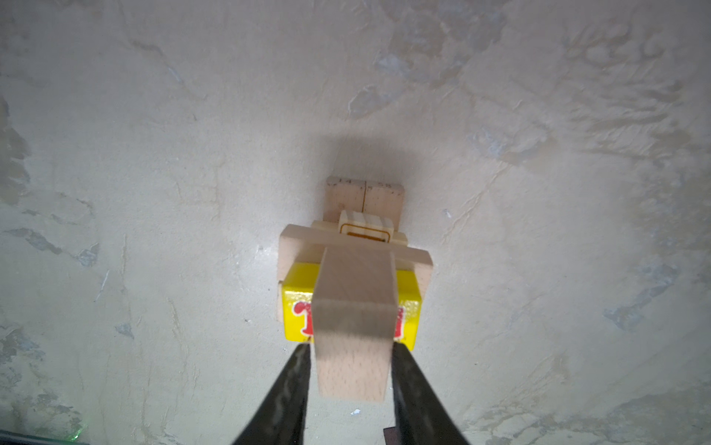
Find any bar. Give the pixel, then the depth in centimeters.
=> (356, 307), 8 cm
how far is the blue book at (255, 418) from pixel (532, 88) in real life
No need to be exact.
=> Not in view.
